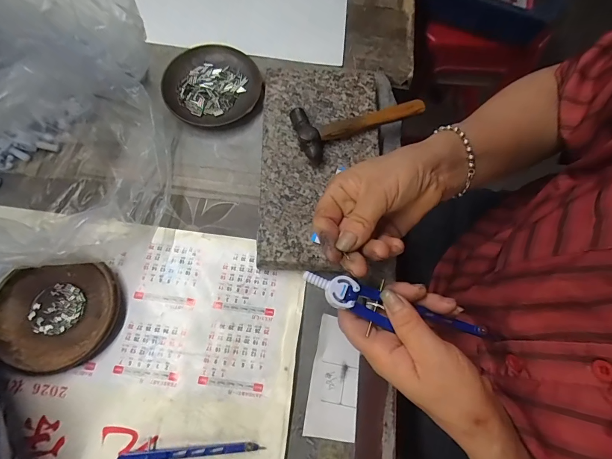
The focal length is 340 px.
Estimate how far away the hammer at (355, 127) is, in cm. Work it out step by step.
Edges: (290, 119), (425, 109)
Real size across the view ~ 15.2 cm
Apparent size = sqrt((425 - 290)**2 + (119 - 109)**2) = 135 px
Distance = focal length * real size / apparent size = 340 * 15.2 / 135 = 38.3 cm
